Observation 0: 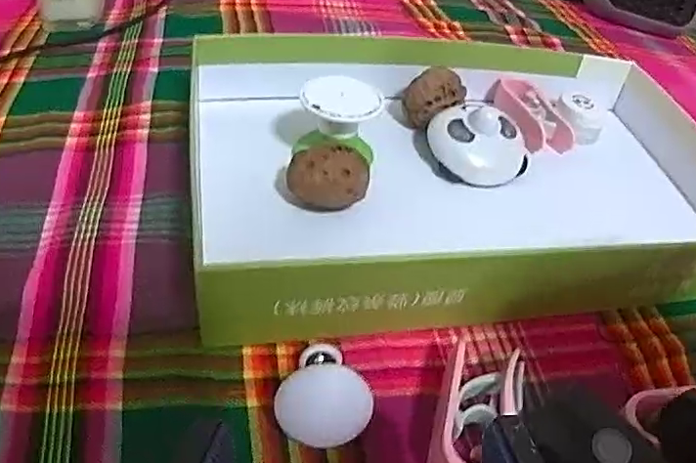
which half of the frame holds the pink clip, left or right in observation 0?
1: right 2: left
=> 1
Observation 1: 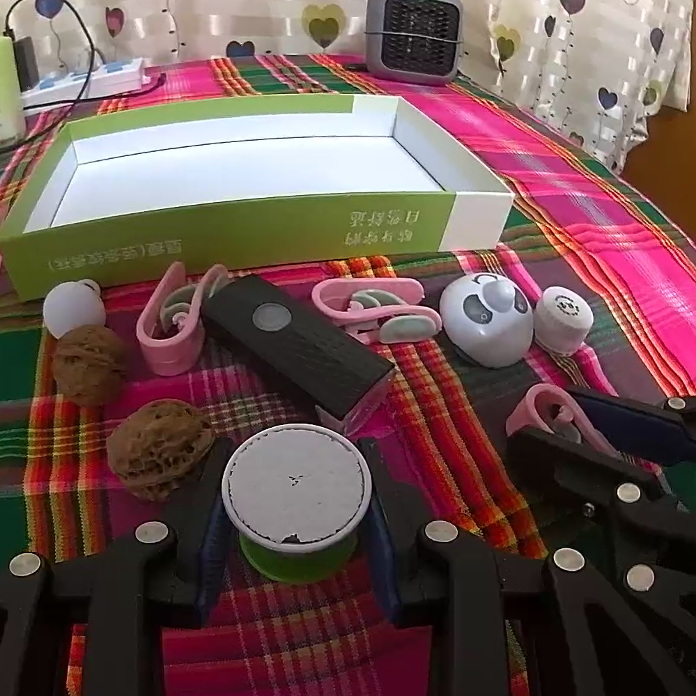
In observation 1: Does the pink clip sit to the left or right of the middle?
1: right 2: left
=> 2
